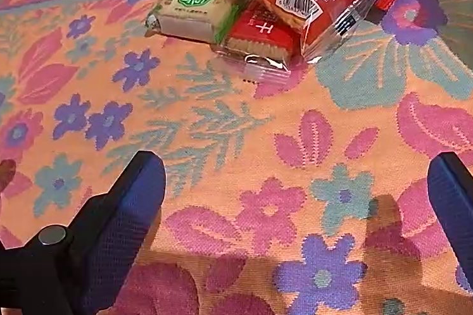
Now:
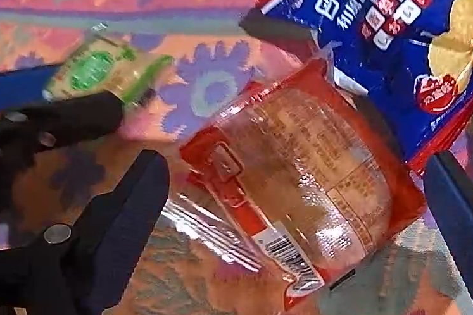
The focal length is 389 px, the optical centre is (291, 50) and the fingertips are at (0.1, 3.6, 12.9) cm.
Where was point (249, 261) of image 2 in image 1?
[279, 78]
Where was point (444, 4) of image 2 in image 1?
out of view
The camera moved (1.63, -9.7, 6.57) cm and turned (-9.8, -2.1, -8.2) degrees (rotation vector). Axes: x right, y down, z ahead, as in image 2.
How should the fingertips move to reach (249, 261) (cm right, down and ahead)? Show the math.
In image 1: (279, 78)
Lens distortion: too large to triangulate
Depth by eye ≈ 13.0 cm
Right of the camera ≈ -1.6 cm
Down from the camera ≈ 7.9 cm
From the fingertips = (right, down, depth) − fingertips = (-1.6, 7.9, 13.0) − (0.1, 3.6, 12.9) = (-1.7, 4.3, 0.1) cm
Between the fingers? no
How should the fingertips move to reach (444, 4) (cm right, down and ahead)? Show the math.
In image 1: out of view, so can't triangulate
Depth by eye ≈ 14.6 cm
Right of the camera ≈ 6.1 cm
Down from the camera ≈ -1.8 cm
From the fingertips = (right, down, depth) − fingertips = (6.1, -1.8, 14.6) − (0.1, 3.6, 12.9) = (6.0, -5.4, 1.7) cm
Between the fingers? no
